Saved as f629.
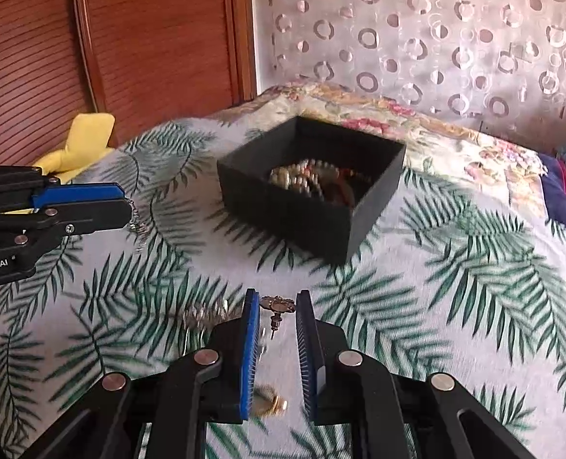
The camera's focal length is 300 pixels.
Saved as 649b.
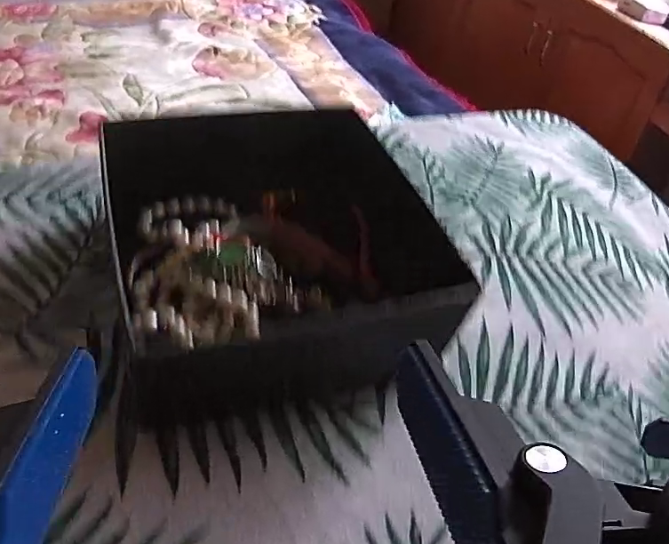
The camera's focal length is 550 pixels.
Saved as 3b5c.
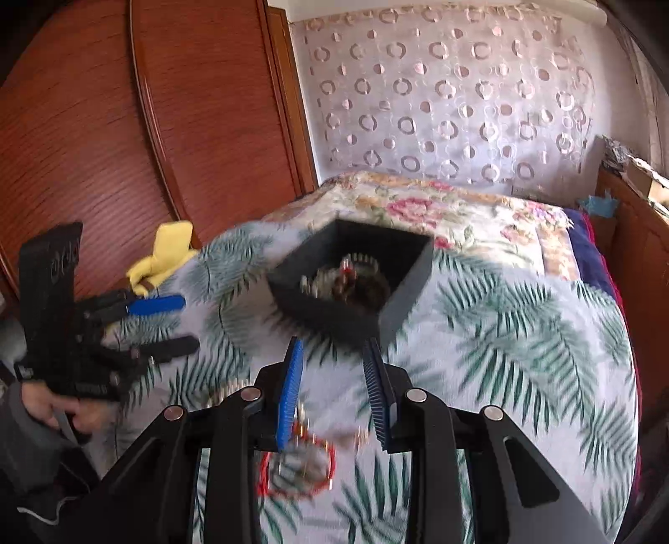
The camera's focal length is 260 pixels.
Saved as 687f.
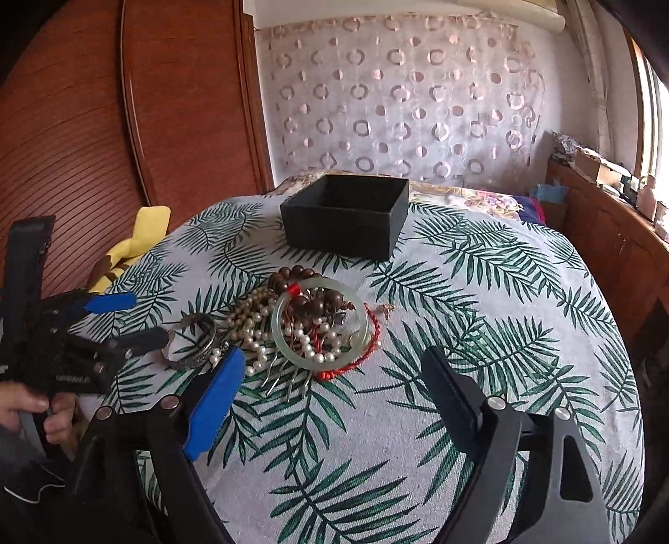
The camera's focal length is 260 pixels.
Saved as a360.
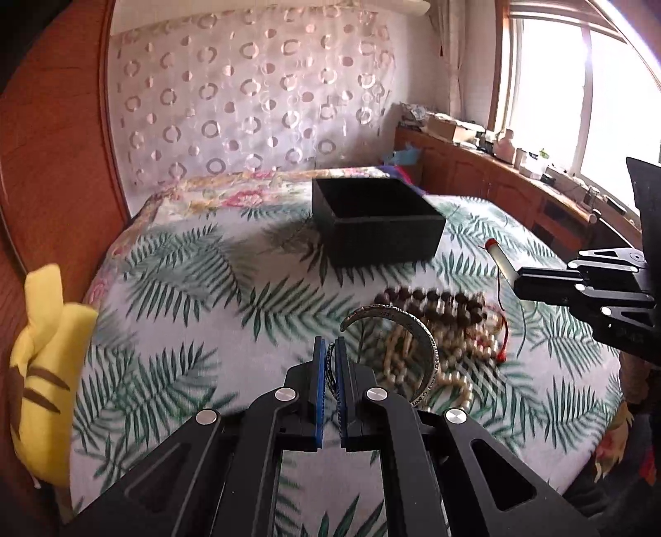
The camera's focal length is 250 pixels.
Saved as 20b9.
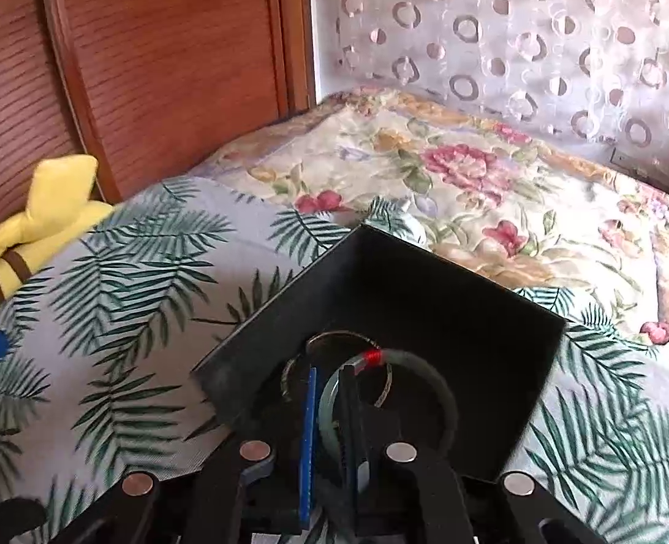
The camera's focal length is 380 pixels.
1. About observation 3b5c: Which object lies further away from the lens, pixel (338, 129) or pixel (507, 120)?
pixel (338, 129)
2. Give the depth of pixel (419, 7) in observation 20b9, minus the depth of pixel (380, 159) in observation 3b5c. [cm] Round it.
-43
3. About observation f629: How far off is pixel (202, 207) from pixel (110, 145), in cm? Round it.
79
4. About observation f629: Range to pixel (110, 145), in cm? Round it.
85
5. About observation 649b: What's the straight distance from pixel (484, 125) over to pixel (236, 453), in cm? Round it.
33
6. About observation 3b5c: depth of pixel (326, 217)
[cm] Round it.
104
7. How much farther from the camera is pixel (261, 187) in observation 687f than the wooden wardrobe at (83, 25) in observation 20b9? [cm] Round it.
88
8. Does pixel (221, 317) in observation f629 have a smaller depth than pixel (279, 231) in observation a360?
Yes
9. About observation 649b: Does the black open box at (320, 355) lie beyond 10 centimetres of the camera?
Yes
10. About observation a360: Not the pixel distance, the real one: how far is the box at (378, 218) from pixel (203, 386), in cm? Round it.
21
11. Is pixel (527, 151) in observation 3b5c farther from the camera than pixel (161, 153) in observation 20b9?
Yes
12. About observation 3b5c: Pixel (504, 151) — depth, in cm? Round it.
139
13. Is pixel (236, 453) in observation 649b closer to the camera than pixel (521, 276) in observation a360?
No
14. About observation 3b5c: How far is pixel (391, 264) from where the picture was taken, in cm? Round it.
30
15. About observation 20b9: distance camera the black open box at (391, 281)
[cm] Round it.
22
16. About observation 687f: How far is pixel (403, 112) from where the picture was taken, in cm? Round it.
164
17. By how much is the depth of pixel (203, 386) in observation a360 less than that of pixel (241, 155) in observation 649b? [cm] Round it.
10
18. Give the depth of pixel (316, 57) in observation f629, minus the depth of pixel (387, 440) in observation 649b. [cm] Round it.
171
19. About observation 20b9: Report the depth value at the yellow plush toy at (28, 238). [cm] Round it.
45
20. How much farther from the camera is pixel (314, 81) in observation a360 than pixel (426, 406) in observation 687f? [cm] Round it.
139
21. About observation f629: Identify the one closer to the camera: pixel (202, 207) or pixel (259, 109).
pixel (202, 207)
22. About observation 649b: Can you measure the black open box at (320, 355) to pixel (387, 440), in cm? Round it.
5
